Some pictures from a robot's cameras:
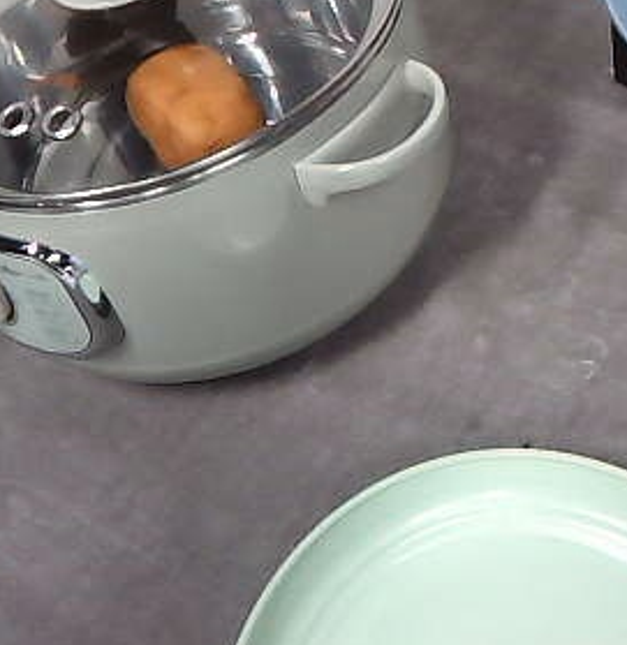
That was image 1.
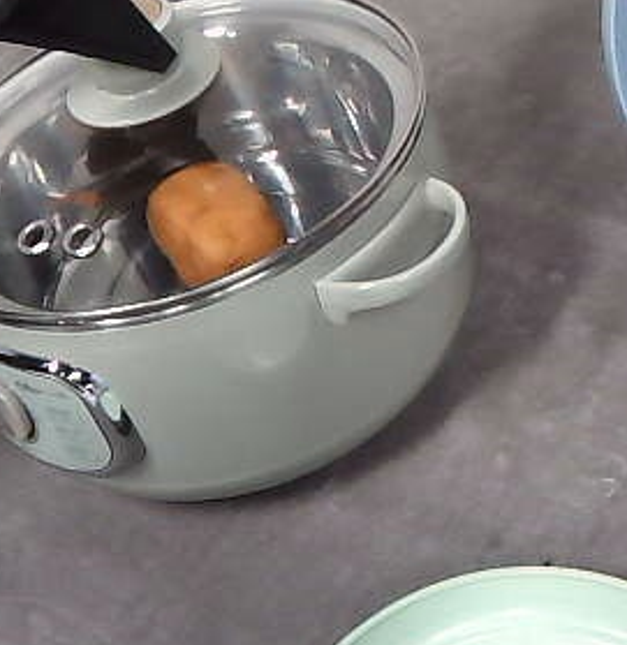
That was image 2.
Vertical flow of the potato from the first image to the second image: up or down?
down

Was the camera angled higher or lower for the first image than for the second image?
lower

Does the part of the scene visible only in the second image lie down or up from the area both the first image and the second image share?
up

